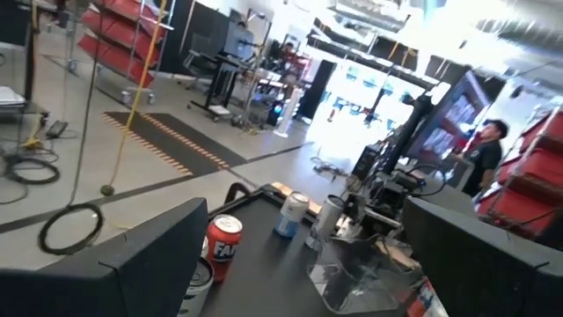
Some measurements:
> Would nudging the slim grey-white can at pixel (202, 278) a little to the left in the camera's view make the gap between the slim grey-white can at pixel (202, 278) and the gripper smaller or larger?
Larger
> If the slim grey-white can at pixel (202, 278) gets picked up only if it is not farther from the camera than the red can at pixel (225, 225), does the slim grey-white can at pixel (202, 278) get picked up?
Yes
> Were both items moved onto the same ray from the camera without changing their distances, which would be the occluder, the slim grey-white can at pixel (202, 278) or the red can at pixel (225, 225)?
The slim grey-white can
